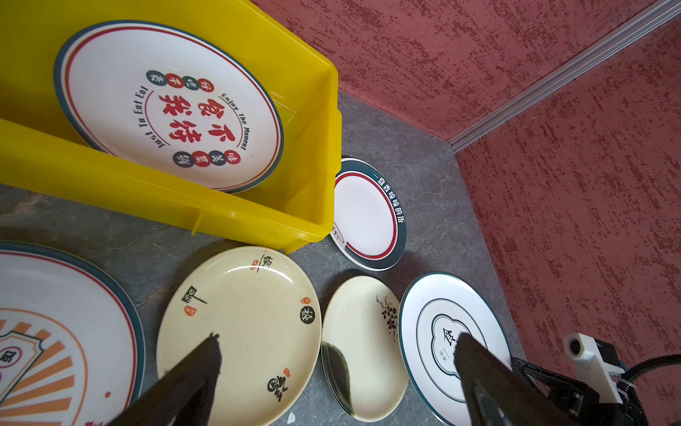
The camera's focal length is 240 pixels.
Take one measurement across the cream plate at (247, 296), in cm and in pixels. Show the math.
Real size ≈ 15.2 cm
Edge pixels: (185, 279), (302, 391)
Size in the image = √((302 − 185)² + (391 − 279)²) = 162 px
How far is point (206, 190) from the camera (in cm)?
17.1
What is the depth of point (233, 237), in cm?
25.1
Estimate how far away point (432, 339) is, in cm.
32.0
